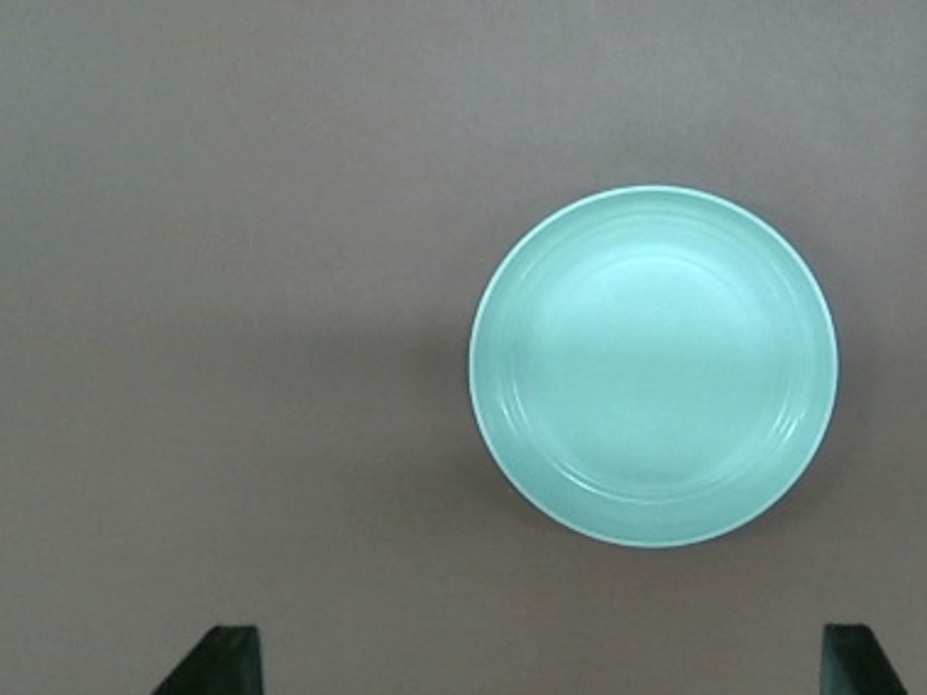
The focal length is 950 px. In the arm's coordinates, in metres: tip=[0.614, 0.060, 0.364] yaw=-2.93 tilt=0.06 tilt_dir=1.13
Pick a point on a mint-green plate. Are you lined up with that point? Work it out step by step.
Mint-green plate: at (654, 336)
Where the gripper would land: (608, 311)
Error right in the picture ~ 0.025 m
Error up in the picture ~ -0.015 m
Picture right, in the arm's axes = (cos(yaw), sin(yaw)) = (cos(-2.93), sin(-2.93)) = (-0.978, -0.210)
Picture up, in the arm's axes = (-sin(yaw), cos(yaw)) = (0.210, -0.978)
Move = error right * picture right + error up * picture up = 0.025 * (-0.978, -0.210) + (-0.015) * (0.210, -0.978) = (-0.028, 0.009) m
New position = tip + move = (0.614, 0.060) + (-0.028, 0.009) = (0.586, 0.069) m
Length of the move = sqrt((-0.028)**2 + 0.009**2) = 0.029 m
Lined up (within 0.02 m)? 0.029 >= 0.02, so no
